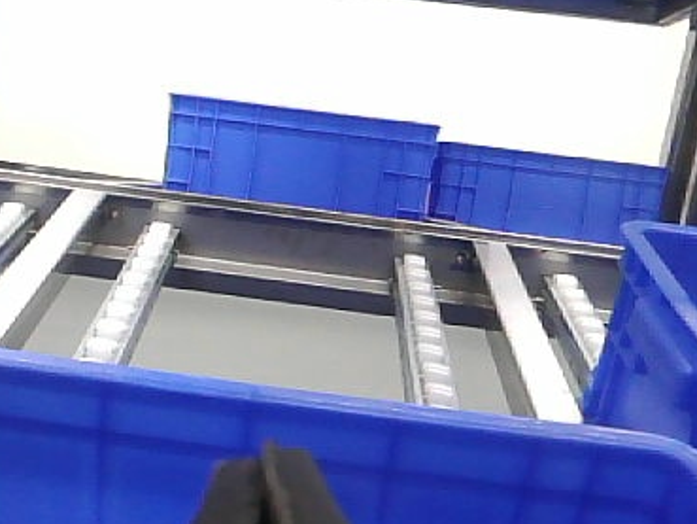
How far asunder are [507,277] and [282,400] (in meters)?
0.574

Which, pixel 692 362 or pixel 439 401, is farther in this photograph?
pixel 439 401

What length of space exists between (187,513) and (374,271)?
61.0cm

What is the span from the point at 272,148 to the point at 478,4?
0.563 metres

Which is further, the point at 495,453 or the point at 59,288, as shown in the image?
the point at 59,288

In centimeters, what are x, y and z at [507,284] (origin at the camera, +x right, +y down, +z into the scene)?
(15.5, 2.2, 93.1)

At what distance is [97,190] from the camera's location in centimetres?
101.0

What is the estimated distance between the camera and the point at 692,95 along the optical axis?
162.5cm

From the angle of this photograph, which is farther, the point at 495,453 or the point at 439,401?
the point at 439,401

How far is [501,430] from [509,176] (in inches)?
46.13

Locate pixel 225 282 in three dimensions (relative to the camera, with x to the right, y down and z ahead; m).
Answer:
(-0.135, 0.023, 1.010)

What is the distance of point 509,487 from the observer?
1.416 feet

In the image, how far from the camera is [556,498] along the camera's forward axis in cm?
43.4

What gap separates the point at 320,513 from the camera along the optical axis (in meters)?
0.097

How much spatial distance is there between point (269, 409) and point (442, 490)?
0.090m

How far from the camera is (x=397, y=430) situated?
42.0 cm

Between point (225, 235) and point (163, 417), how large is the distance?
60.5 cm

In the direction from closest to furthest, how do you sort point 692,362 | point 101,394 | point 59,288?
point 101,394, point 692,362, point 59,288

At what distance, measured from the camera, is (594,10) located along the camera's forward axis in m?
1.660

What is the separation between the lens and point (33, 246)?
0.864 meters

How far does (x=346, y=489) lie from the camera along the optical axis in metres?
0.431

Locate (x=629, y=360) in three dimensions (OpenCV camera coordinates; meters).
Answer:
(0.195, 0.069, 0.671)

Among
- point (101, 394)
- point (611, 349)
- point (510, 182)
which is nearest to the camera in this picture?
point (101, 394)
